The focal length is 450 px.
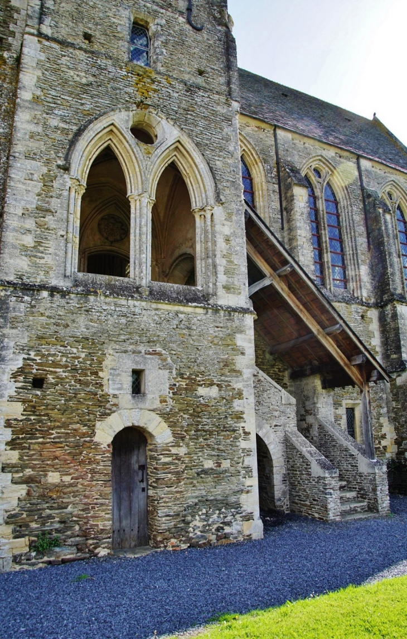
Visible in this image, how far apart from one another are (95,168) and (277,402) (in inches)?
269

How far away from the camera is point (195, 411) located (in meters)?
7.59

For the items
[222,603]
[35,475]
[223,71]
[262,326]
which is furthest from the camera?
[262,326]

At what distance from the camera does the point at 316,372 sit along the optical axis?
11.1 m

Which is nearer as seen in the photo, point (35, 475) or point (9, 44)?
point (35, 475)

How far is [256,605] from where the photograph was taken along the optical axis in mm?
4832

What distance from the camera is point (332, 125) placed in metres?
17.1

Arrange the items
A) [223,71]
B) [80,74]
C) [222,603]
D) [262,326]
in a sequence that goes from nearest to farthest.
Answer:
[222,603]
[80,74]
[223,71]
[262,326]

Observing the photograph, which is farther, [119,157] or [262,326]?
[262,326]

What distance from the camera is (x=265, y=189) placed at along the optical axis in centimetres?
1348

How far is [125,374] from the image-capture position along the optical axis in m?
7.19

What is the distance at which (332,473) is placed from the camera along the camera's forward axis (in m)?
9.02

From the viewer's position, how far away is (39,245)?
7078mm

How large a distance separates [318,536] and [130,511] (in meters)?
3.29

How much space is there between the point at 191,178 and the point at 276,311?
12.8ft

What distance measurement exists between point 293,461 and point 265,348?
316 cm

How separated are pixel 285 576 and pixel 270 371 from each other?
6380 millimetres

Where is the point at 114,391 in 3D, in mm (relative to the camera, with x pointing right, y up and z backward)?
(-1390, -1113, -7055)

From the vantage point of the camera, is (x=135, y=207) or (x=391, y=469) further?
(x=391, y=469)

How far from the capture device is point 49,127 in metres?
7.60

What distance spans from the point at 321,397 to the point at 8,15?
1070 centimetres

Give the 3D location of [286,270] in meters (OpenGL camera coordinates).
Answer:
(1.83, 1.09, -10.02)

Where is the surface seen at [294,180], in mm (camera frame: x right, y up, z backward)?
(2673, 4062, -13312)
